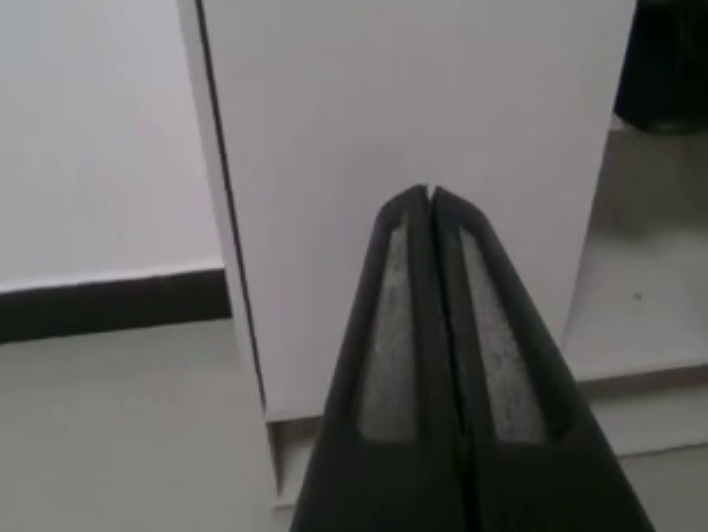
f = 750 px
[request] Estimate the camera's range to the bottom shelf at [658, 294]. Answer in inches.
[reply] 25.9
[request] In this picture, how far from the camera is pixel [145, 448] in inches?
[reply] 27.7
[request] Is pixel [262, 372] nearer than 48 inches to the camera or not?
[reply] Yes.
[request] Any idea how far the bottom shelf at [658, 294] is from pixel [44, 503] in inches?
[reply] 22.4
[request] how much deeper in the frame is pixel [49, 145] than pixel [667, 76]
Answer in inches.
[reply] 5.5
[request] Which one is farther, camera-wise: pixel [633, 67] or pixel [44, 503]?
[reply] pixel [44, 503]
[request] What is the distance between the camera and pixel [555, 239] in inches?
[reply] 19.4
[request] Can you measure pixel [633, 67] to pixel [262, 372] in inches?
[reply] 13.4
